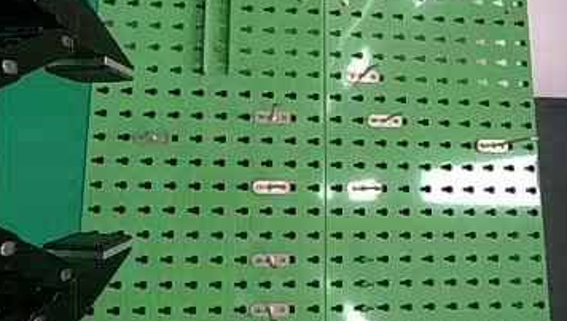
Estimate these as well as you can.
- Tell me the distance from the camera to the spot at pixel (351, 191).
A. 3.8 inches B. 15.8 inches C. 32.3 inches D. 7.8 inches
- C. 32.3 inches
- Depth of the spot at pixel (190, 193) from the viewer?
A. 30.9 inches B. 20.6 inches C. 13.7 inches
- A. 30.9 inches
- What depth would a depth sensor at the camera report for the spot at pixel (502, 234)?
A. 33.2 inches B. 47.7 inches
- A. 33.2 inches
